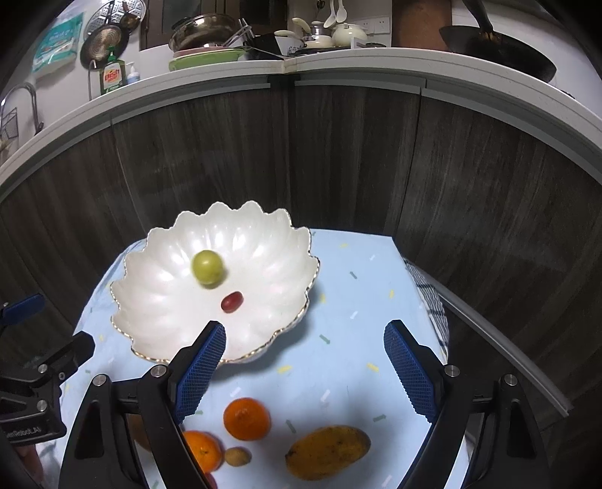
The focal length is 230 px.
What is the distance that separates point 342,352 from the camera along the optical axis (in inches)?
9.82

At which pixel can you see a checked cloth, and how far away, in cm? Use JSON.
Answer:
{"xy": [433, 301], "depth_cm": 29.8}

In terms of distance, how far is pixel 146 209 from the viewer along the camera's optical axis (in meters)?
0.46

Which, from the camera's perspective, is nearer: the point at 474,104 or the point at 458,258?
the point at 474,104

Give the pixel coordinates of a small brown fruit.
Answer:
(237, 456)

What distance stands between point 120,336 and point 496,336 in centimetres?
61.9

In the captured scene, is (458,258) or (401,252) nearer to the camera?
(458,258)

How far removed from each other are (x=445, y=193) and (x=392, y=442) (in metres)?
0.34

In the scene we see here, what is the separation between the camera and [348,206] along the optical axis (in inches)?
20.21

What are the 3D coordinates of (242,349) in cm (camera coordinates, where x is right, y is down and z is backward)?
(-6.7, 9.8, -23.4)

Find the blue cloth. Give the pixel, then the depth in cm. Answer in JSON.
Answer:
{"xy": [358, 301], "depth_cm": 30.4}

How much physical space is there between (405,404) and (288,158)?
0.64m

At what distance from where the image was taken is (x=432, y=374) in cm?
6.7

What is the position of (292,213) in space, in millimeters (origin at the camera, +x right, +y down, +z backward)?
(-39, -148, -747)

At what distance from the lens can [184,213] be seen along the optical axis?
34.9 centimetres

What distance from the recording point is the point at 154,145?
1.276 ft

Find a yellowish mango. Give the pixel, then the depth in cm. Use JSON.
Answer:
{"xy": [327, 451], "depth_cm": 14.2}

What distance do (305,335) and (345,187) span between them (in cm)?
34.9

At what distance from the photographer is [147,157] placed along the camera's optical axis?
39.4 cm

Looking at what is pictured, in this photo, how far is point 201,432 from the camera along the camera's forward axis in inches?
6.23

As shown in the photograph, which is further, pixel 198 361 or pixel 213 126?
pixel 213 126

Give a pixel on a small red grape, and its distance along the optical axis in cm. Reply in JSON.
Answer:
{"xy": [231, 302], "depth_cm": 28.1}

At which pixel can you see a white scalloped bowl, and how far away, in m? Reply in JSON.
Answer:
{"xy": [158, 271], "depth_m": 0.312}
